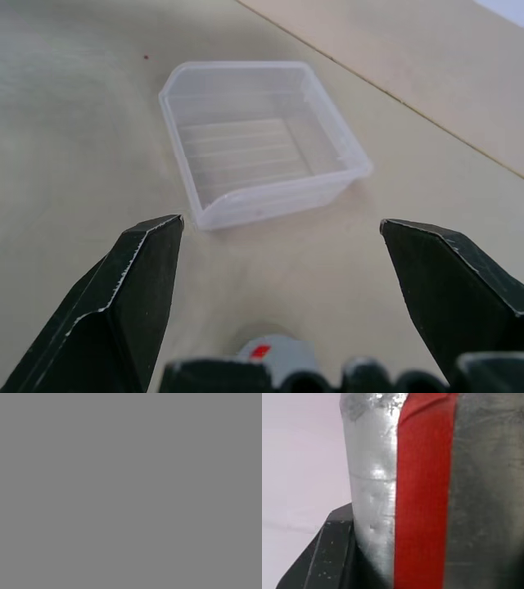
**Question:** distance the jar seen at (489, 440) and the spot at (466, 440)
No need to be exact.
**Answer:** The 3D distance between the jar seen at (489, 440) and the spot at (466, 440) comes to 4 mm.

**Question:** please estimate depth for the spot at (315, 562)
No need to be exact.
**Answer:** The camera's distance to the spot at (315, 562) comes out to 67 mm.

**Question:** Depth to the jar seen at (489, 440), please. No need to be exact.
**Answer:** From the lens, the jar seen at (489, 440) is about 58 mm away.

